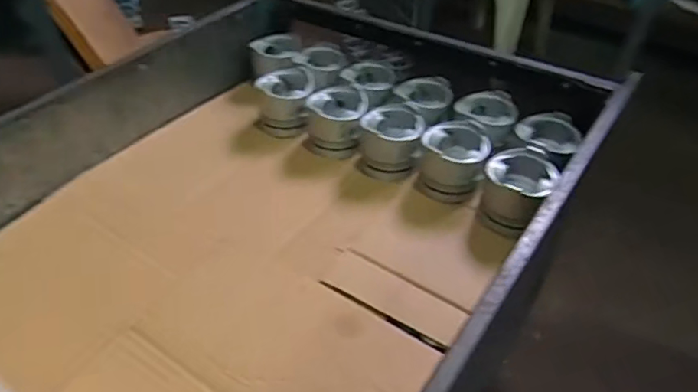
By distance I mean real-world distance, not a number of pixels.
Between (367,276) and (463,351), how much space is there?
0.894 ft

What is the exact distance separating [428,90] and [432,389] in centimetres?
63.6

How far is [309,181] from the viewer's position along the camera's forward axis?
3.137ft

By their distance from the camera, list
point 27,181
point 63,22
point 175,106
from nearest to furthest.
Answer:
point 27,181 < point 175,106 < point 63,22

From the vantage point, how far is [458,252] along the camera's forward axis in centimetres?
81.9

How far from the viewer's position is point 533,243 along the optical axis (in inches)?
23.07

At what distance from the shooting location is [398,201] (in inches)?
34.76

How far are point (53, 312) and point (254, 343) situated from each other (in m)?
0.369

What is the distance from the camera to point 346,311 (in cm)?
71.8

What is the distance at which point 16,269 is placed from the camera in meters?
0.846

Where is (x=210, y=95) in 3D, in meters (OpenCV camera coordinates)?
(-0.283, -0.205, 1.120)

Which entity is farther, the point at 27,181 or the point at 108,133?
the point at 108,133

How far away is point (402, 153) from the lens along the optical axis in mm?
881

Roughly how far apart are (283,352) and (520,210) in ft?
1.296

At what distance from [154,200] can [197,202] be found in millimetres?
73

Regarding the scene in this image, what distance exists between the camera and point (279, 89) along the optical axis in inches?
40.60

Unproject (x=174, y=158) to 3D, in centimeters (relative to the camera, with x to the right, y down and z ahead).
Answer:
(-31.3, -6.7, 98.6)

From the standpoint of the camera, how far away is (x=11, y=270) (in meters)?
0.844

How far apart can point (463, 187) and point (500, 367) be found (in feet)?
1.687

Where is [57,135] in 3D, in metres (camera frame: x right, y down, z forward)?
(-0.465, -0.096, 0.876)

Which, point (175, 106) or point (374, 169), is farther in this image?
point (175, 106)

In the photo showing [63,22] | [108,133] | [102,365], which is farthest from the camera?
[63,22]

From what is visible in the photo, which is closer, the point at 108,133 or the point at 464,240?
the point at 464,240
